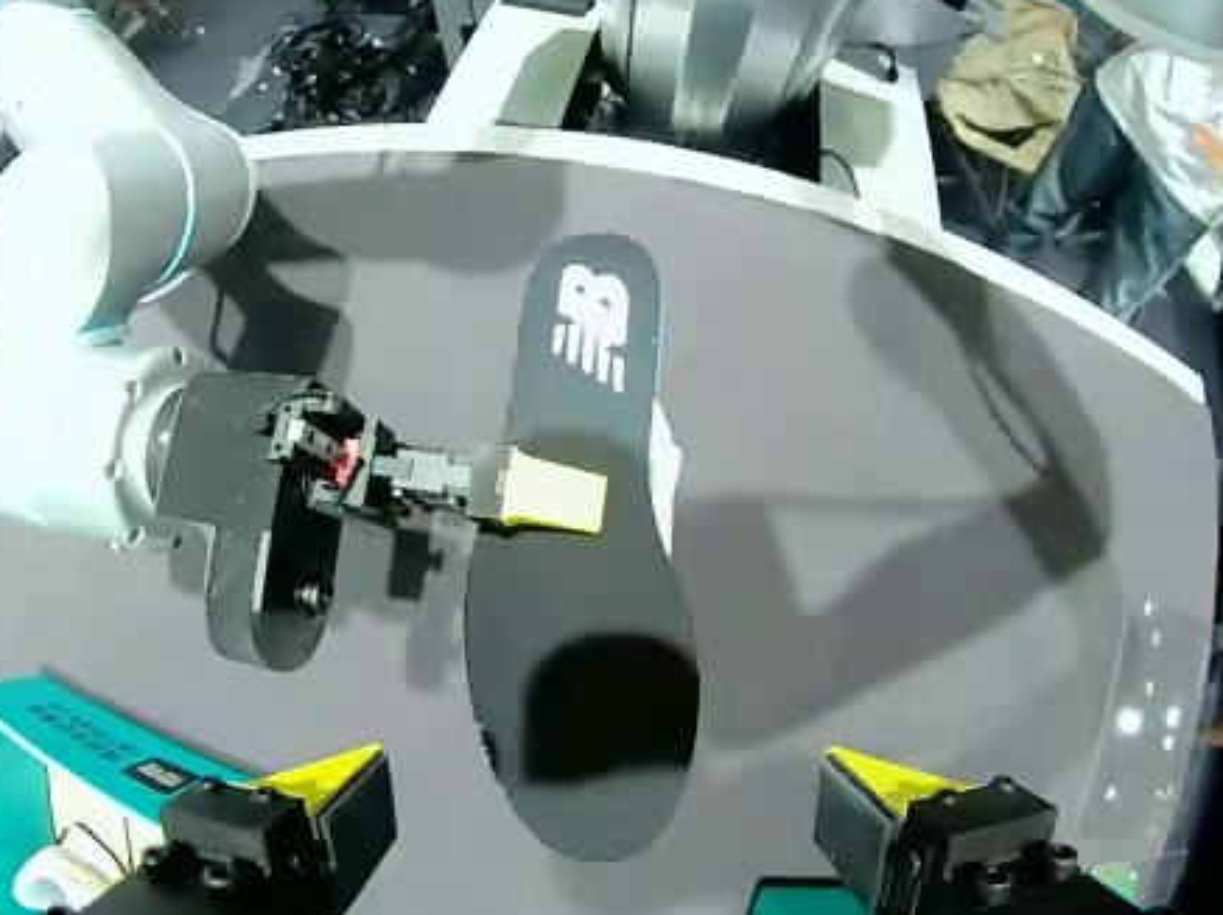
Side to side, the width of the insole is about 7.6 centimetres.
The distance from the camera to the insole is 22.2 centimetres.
